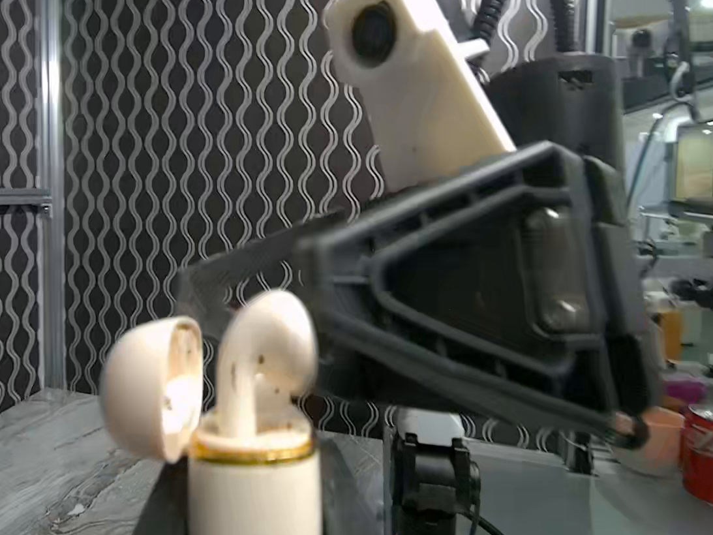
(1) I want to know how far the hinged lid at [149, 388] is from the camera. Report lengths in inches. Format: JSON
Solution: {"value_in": 2.6}
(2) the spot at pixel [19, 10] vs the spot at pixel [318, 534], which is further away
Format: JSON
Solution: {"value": "spot at pixel [19, 10]"}
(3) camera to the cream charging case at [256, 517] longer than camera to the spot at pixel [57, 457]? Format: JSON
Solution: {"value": false}
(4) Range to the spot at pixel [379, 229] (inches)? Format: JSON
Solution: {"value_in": 4.1}
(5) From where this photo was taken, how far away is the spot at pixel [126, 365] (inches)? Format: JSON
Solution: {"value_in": 2.7}
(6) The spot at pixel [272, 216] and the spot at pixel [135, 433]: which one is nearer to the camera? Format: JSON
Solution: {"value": "spot at pixel [135, 433]"}
